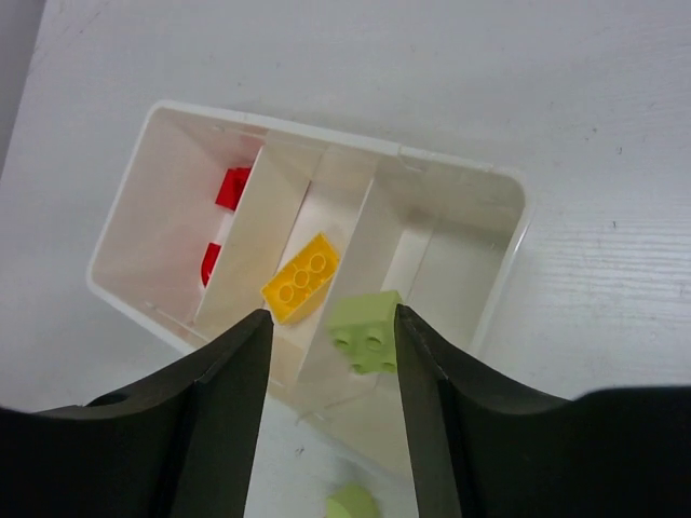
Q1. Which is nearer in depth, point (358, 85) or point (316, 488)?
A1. Point (316, 488).

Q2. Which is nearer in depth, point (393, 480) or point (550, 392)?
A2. Point (393, 480).

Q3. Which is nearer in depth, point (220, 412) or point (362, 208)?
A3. Point (220, 412).

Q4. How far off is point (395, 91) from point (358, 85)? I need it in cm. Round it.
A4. 3 centimeters.

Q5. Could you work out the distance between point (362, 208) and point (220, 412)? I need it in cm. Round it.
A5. 16 centimeters.

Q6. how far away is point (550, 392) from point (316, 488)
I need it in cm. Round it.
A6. 17 centimeters.

